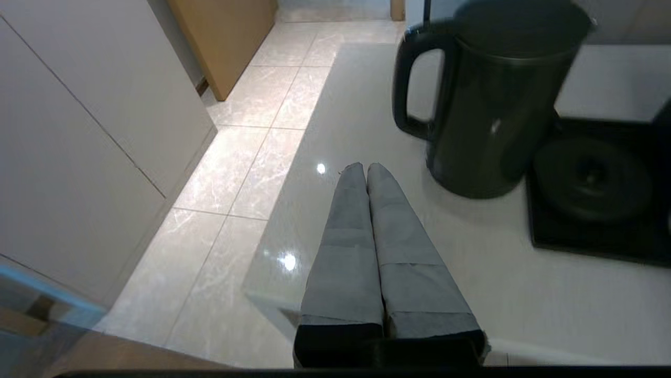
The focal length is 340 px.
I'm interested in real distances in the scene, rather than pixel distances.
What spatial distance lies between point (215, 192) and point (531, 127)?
1613 millimetres

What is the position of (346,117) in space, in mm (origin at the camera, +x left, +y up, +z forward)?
(-23, 135, 625)

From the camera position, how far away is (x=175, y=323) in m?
1.366

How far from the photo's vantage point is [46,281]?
3.957 ft

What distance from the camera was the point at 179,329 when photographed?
1.349 metres

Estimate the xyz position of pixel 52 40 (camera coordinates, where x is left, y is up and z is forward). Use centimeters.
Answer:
(91.0, 49.1, 110.3)

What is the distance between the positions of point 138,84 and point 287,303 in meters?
1.406

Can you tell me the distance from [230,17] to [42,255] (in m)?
1.545

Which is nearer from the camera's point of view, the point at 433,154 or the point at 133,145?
the point at 433,154

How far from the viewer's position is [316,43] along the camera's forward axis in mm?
2477

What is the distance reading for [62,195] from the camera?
3.955ft

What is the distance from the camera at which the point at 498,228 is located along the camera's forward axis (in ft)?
1.480

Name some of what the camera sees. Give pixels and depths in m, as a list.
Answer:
- kettle [493,99]: 0.353 m
- tiled floor [226,173]: 1.836 m

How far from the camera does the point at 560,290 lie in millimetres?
394

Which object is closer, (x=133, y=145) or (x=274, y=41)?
(x=133, y=145)

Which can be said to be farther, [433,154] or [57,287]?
[57,287]

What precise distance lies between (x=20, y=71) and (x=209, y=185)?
2.905ft

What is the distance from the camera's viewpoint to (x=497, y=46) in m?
0.321
